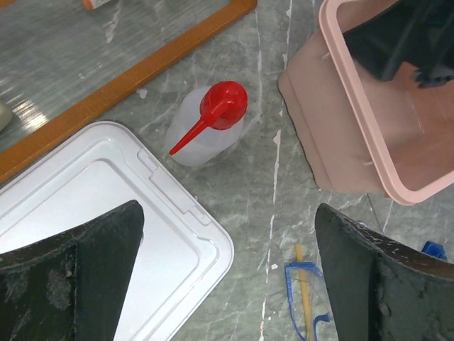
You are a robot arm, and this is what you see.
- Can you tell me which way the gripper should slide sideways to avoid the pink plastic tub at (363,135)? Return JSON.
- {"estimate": "left"}
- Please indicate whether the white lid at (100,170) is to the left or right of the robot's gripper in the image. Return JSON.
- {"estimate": "left"}
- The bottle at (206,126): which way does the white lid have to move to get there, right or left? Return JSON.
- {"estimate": "right"}
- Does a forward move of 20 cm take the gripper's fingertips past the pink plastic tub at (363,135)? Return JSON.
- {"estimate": true}
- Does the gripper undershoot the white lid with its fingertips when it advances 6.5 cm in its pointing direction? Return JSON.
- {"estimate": true}
